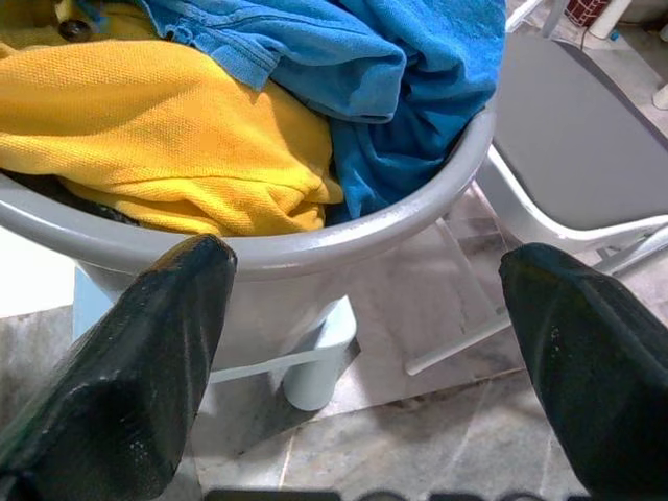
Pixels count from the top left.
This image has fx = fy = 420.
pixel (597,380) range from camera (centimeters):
6.8
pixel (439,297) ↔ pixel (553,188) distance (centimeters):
44.3
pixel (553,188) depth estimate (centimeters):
49.6
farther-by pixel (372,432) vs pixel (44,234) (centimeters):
59.4
